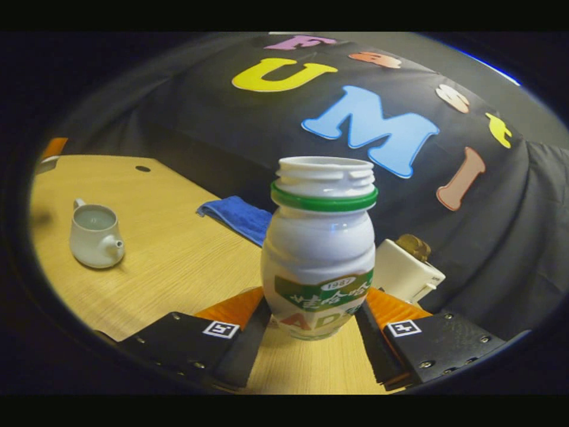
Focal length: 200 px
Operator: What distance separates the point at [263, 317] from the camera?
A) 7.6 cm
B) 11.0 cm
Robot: B
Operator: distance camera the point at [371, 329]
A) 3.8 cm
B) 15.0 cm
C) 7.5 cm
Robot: C
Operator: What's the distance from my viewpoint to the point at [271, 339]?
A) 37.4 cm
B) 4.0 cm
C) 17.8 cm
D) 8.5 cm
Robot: C
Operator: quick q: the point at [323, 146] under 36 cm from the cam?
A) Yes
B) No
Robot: B
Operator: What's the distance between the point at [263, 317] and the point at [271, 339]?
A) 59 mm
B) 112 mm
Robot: B
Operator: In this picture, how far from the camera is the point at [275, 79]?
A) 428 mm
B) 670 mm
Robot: A
